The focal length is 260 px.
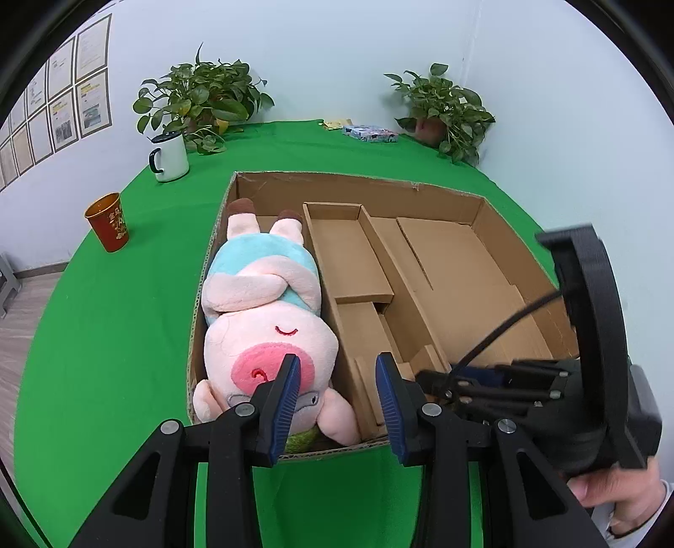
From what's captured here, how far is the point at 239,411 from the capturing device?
2.95 inches

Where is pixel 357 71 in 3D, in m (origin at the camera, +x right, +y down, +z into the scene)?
(0.091, -0.878, 0.769)

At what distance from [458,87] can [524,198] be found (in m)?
0.550

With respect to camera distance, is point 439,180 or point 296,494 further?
point 439,180

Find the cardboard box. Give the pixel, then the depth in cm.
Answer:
(358,179), 38.8 cm

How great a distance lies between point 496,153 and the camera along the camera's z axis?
733 mm

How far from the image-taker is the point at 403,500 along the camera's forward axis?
169 millimetres

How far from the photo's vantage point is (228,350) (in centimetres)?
14.3

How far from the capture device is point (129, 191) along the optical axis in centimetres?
47.8

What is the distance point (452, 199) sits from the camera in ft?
1.398

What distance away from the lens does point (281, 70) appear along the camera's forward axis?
2.387 ft

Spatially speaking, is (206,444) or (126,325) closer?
(206,444)

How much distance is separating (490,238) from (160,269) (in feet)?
1.842

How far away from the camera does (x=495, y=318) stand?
0.316 m

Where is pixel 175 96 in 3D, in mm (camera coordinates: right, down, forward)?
(-533, -642, 555)

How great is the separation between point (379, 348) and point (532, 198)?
799 mm

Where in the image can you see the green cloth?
(105, 337)

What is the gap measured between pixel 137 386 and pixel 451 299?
40.9 cm

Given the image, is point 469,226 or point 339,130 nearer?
point 469,226
